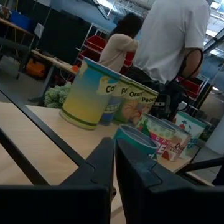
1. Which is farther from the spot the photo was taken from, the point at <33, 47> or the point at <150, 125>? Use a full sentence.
Between the point at <33, 47> and the point at <150, 125>, the one lying at greater depth is the point at <33, 47>.
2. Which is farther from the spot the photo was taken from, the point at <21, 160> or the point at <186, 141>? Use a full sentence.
Between the point at <21, 160> and the point at <186, 141>, the one lying at greater depth is the point at <186, 141>.
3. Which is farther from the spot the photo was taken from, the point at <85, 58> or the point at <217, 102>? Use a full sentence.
Between the point at <85, 58> and the point at <217, 102>, the one lying at greater depth is the point at <217, 102>.
